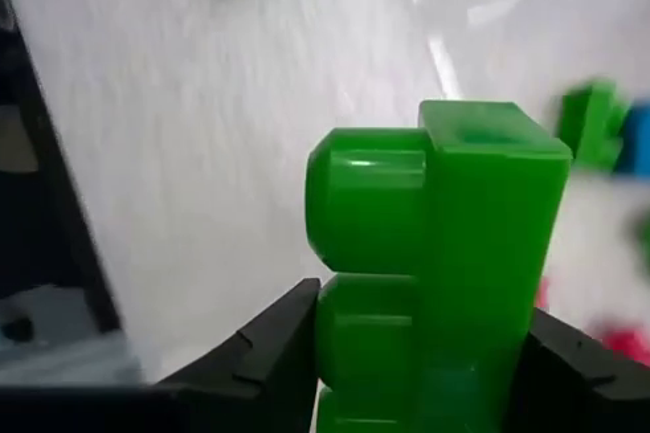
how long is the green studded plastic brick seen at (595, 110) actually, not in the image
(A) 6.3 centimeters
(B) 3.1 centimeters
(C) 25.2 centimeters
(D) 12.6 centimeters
(A) 6.3 centimeters
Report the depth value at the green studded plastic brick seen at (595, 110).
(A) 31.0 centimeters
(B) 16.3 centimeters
(A) 31.0 centimeters
